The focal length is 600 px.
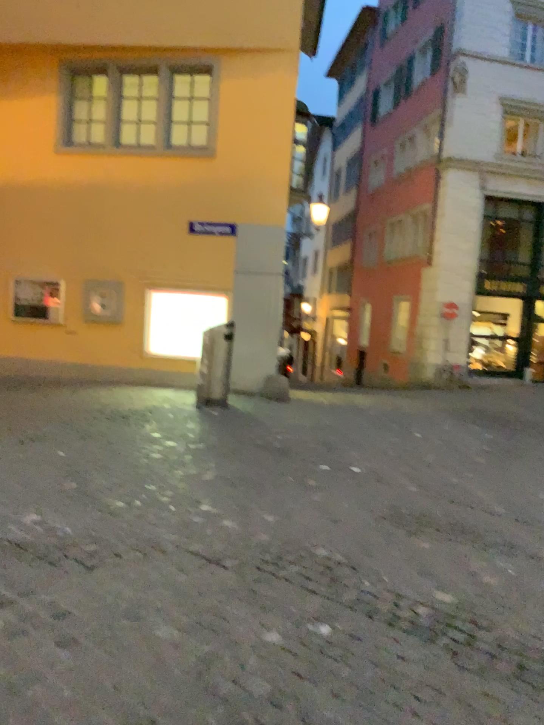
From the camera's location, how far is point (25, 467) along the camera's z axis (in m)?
4.63

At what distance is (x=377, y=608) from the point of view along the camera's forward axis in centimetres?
272

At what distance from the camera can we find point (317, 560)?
3229 mm

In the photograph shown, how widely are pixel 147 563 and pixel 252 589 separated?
0.59 metres

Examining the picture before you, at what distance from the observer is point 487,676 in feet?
7.38

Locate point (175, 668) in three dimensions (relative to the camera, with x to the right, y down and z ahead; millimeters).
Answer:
(-344, 1134, 2176)

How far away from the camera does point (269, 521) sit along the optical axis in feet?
12.5

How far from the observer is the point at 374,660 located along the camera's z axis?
231 centimetres

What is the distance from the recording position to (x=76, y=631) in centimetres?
239

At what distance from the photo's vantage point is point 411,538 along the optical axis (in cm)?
367

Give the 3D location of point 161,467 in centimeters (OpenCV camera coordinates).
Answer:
(-89, 91, 488)

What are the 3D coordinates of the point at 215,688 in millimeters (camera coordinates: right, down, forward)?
(-191, 1150, 2076)

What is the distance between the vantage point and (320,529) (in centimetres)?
372

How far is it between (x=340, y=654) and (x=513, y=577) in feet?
4.38

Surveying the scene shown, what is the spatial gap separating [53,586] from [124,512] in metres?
1.03
